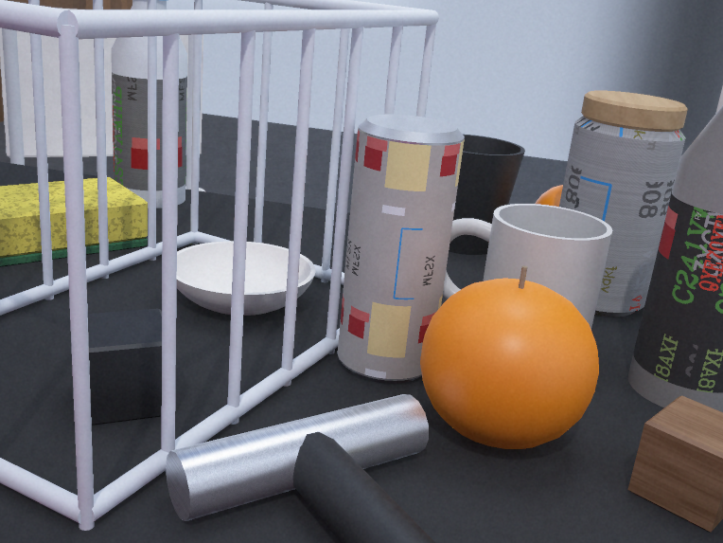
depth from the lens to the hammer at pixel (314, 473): 30.7 cm
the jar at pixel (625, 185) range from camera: 49.8 cm
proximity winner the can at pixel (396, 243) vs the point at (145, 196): the can at pixel (396, 243)
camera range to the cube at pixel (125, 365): 35.4 cm
